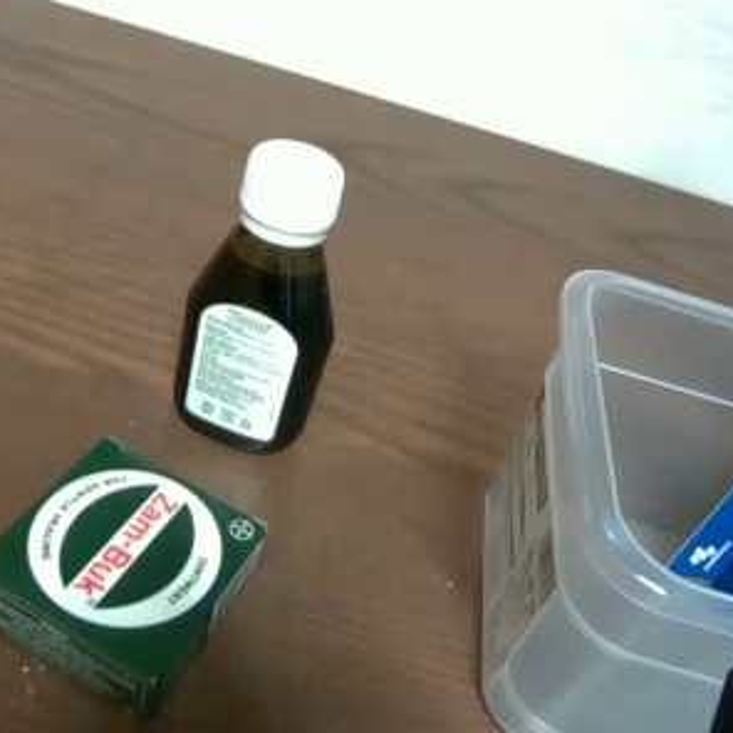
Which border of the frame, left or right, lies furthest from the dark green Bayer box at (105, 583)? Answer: right
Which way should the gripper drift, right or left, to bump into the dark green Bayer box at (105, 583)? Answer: left
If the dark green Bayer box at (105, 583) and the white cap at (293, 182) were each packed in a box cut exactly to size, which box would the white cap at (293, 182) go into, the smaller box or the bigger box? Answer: the smaller box
